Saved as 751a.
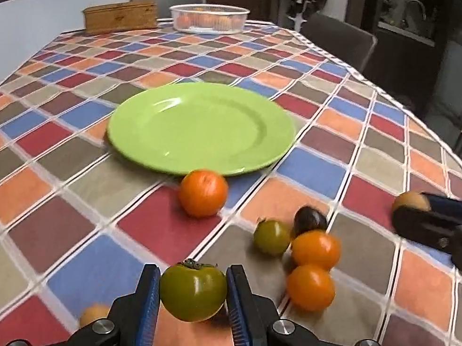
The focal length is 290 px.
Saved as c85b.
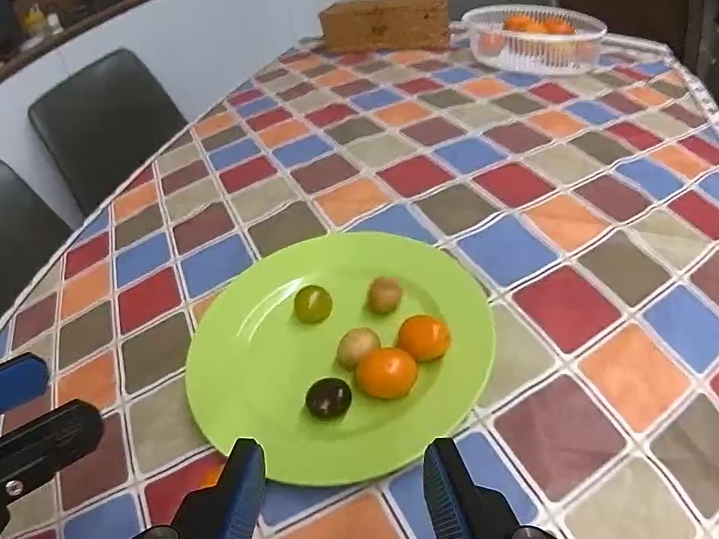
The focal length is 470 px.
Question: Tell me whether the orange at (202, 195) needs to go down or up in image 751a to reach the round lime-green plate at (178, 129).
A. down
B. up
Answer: B. up

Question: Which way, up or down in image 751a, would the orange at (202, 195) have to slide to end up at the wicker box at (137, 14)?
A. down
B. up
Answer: B. up

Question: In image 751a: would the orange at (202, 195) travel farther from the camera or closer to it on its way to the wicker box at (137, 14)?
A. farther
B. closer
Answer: A. farther

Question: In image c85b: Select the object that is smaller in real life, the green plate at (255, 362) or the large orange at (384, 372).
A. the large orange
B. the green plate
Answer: A. the large orange

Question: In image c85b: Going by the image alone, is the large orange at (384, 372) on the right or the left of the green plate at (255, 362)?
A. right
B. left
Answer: A. right

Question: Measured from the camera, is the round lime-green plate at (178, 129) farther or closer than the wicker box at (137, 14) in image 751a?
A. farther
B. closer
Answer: B. closer

